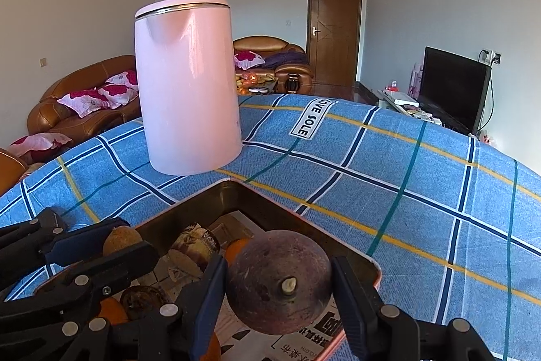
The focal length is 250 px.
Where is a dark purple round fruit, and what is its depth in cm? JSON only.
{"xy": [278, 283], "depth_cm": 9.5}
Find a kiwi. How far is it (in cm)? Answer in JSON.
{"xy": [122, 237], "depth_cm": 12.1}
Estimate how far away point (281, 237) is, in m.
0.109
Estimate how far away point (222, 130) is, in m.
0.301
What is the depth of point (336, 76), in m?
3.945
